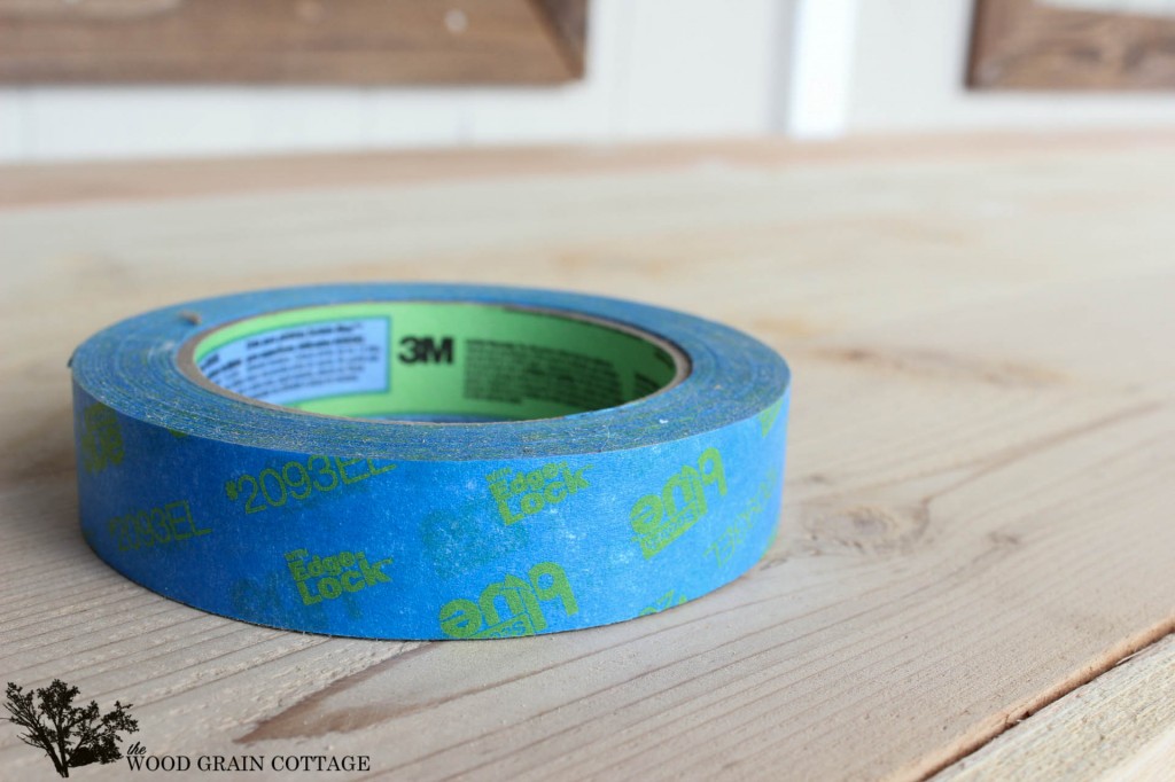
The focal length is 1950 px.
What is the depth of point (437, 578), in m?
0.23
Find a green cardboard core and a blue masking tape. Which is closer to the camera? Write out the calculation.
Green cardboard core: at (434, 361), depth: about 32.5 cm
Blue masking tape: at (430, 460), depth: about 22.8 cm
Comparison: 22.8 < 32.5
Closer to the camera: blue masking tape
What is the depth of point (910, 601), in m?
0.26
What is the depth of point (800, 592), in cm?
25.9
